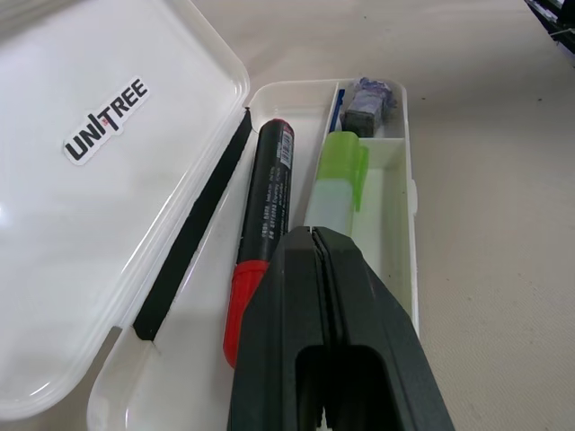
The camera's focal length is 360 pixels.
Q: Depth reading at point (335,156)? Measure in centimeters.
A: 16.1
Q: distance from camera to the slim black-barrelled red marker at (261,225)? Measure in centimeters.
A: 14.6
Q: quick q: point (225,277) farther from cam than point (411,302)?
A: yes
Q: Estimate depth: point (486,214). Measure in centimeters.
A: 15.5
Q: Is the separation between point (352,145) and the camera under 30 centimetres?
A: yes
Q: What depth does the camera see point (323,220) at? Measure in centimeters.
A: 13.7
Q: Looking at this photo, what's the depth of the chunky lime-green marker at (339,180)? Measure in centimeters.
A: 15.1
